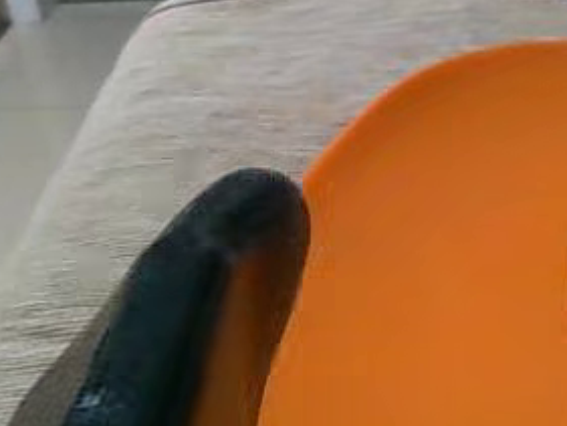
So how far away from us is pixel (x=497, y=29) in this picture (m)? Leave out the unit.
0.289

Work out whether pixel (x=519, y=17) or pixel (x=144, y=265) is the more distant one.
pixel (x=519, y=17)

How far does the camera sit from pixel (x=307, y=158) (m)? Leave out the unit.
0.233

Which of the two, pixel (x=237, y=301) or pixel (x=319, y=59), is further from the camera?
pixel (x=319, y=59)

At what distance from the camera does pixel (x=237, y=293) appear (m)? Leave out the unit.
0.079

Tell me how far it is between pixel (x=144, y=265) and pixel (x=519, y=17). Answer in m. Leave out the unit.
0.252

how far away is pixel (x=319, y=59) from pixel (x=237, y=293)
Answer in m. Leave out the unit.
0.214

